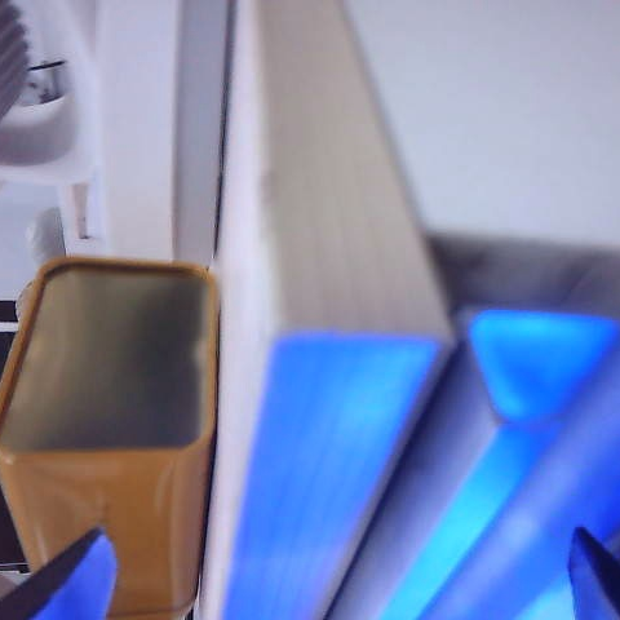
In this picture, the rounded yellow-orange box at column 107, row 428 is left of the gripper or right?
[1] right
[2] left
[2] left
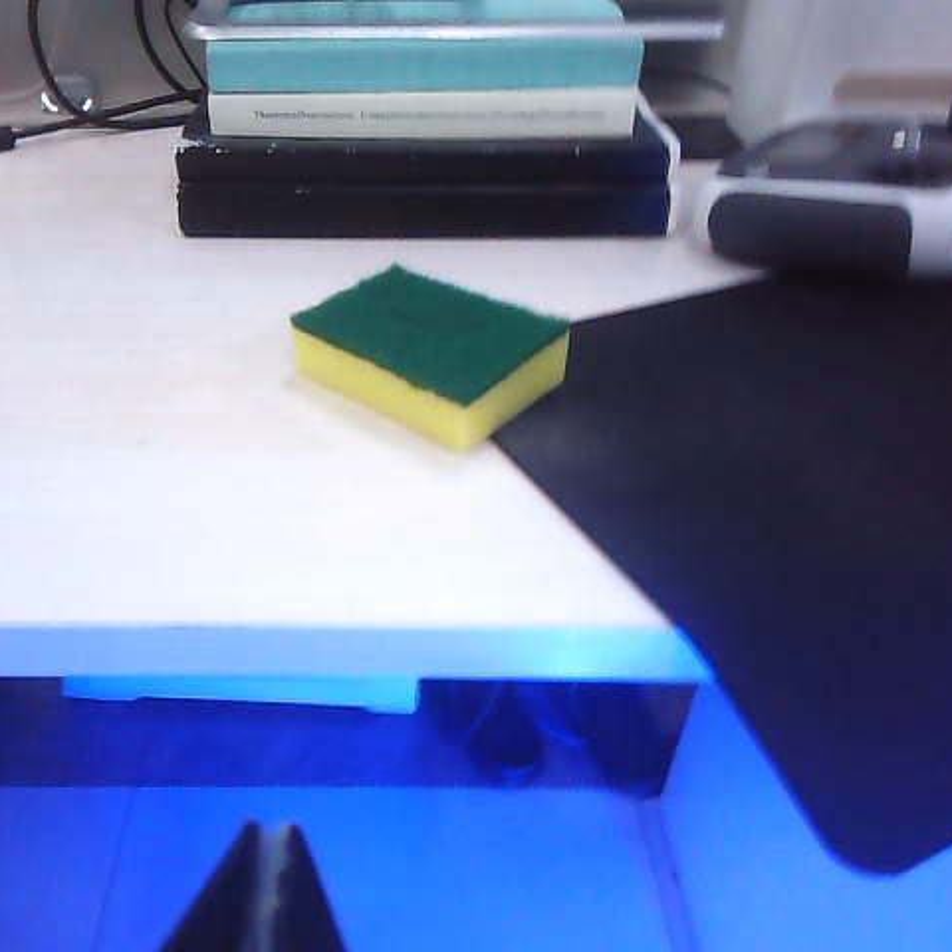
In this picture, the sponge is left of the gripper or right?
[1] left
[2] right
[2] right
